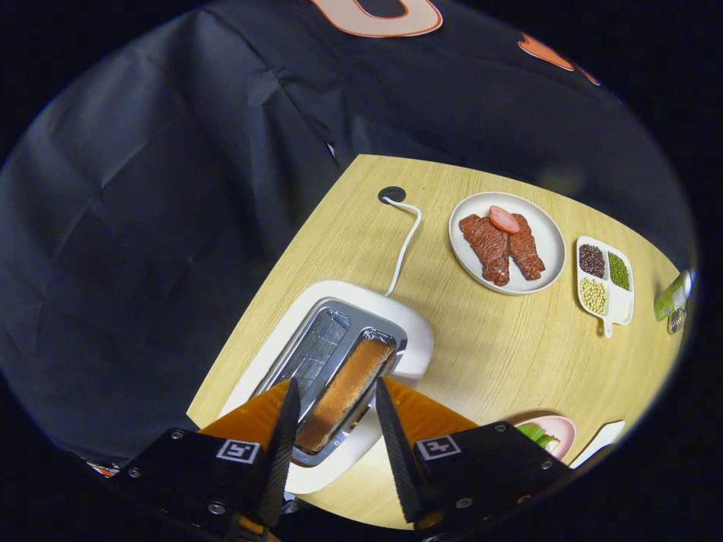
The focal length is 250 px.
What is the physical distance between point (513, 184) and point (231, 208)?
2.617ft

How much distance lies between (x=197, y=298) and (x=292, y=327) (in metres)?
0.66

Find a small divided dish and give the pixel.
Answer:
(619,305)

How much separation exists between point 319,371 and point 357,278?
0.25 meters

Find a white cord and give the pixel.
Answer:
(404, 246)

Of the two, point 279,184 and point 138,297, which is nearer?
point 138,297

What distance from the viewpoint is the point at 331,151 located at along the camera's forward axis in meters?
0.82

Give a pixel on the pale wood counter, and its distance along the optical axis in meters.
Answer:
(495, 354), 0.288 meters

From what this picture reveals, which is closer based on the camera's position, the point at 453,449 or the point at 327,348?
the point at 453,449

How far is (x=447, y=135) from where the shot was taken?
22.00 inches

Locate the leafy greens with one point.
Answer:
(536, 435)

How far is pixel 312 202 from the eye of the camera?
36.07 inches

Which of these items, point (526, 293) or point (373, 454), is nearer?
point (373, 454)

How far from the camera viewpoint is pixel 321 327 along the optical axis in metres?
0.19

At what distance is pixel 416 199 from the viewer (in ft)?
1.55

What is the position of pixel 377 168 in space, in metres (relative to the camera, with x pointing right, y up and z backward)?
(0.045, 0.288, -0.561)

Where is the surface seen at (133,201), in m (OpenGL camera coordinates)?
(-0.583, 0.223, -0.412)

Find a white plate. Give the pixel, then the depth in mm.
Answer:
(544, 252), 332 mm

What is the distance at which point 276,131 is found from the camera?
0.65 m

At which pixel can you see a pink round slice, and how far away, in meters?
(504, 219), 0.352 meters

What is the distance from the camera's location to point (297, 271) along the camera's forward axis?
17.91 inches

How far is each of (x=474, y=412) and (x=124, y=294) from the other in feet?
2.77

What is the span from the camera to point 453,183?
18.68 inches
